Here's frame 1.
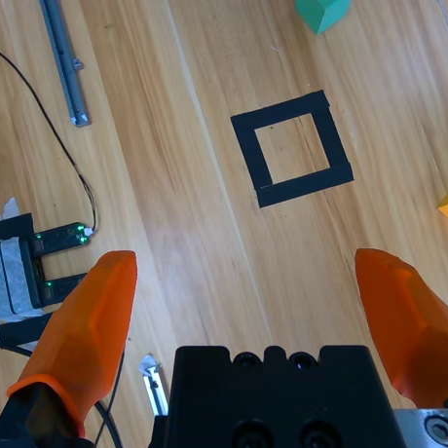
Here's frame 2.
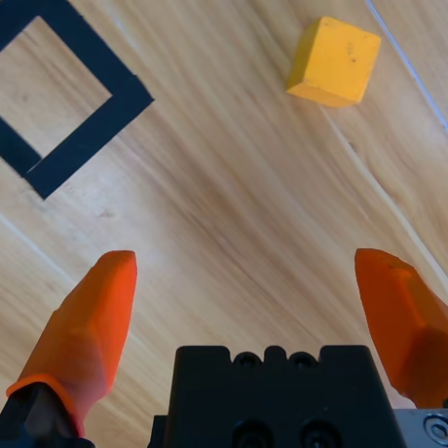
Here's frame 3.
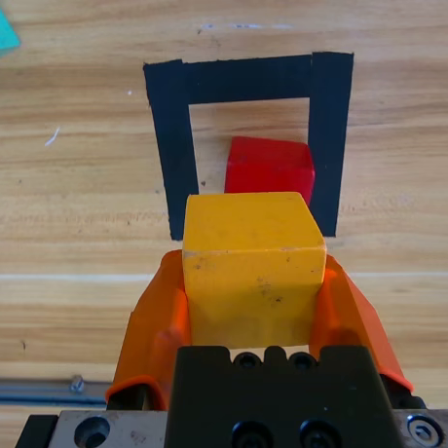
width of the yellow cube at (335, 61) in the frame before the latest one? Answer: 5.1cm
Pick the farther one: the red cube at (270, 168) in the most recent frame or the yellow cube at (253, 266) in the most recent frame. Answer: The red cube
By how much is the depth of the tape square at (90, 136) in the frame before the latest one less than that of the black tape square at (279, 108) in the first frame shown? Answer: 14.7cm
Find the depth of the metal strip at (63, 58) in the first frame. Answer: 39.3cm
